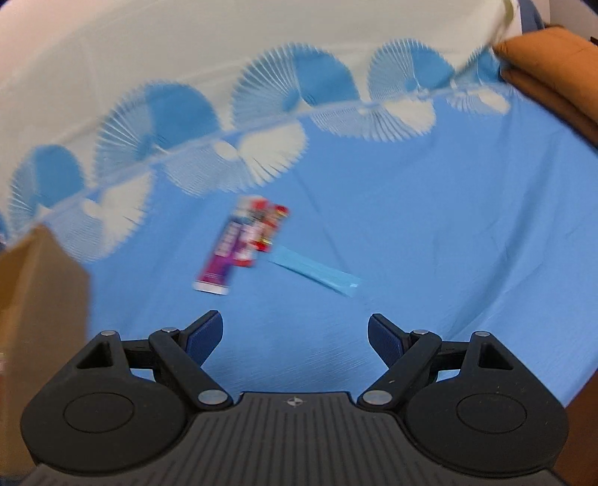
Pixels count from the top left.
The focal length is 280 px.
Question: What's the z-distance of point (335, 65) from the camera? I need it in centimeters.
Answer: 49.3 centimetres

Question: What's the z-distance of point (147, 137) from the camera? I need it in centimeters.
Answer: 45.5 centimetres

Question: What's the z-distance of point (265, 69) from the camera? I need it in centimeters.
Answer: 46.6 centimetres

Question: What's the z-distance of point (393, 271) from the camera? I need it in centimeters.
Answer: 28.6 centimetres

